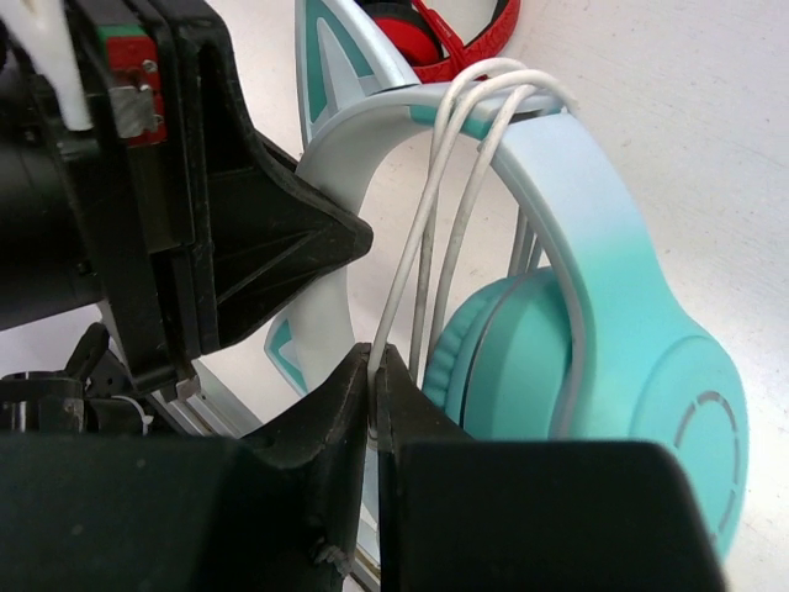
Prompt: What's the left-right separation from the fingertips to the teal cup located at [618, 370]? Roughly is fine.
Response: 5 centimetres to the right, more or less.

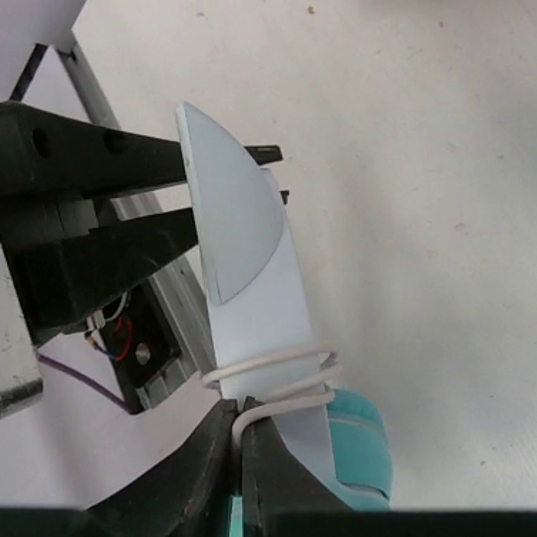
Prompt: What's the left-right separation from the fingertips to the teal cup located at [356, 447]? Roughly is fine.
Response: 4 centimetres to the right, more or less.

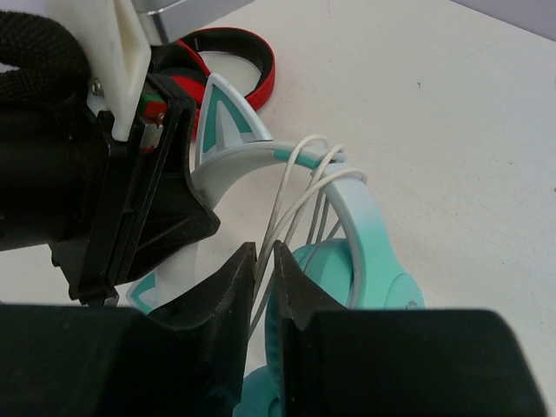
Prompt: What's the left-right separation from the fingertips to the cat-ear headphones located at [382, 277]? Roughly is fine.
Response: 5 centimetres to the right, more or less.

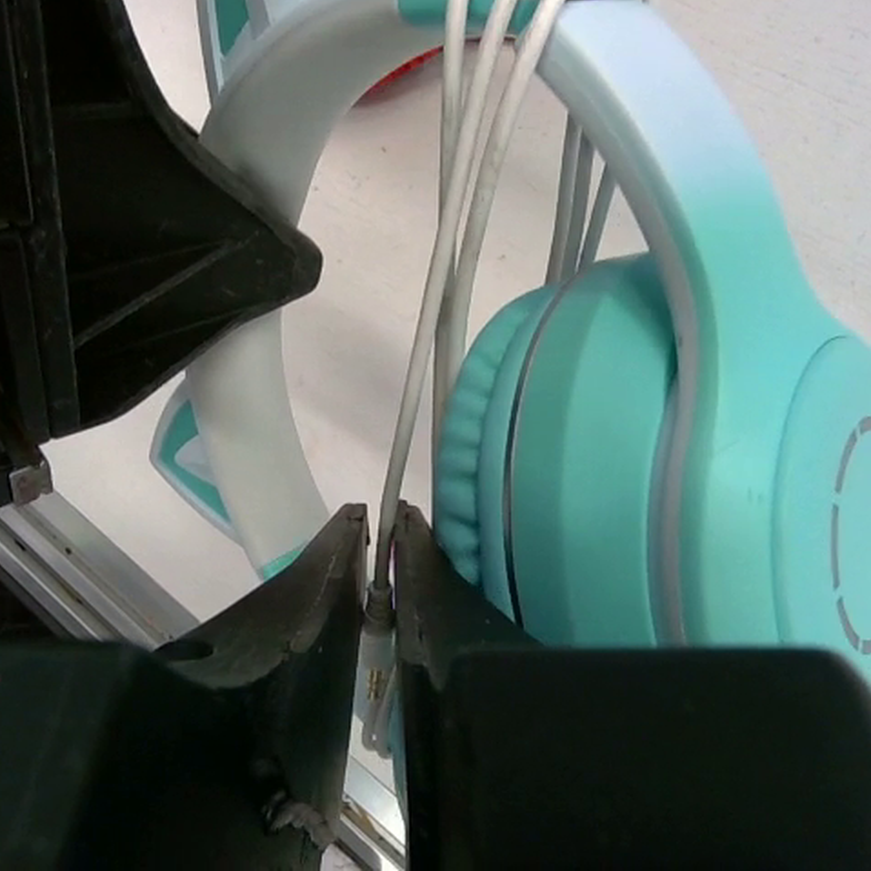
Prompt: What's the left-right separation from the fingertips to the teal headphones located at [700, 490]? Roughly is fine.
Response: 4 centimetres to the right, more or less.

